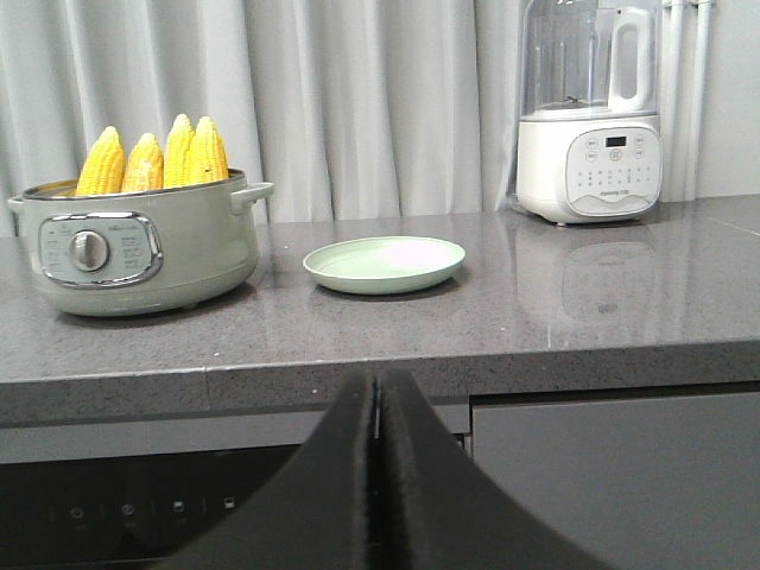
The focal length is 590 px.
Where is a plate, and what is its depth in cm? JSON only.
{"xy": [392, 264], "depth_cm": 75.1}
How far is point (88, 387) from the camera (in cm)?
50.1
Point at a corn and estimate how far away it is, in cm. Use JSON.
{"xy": [101, 175], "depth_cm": 70.3}
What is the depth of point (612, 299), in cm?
60.6
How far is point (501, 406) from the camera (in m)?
0.522
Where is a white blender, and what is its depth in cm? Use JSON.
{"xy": [589, 151], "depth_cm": 87.6}
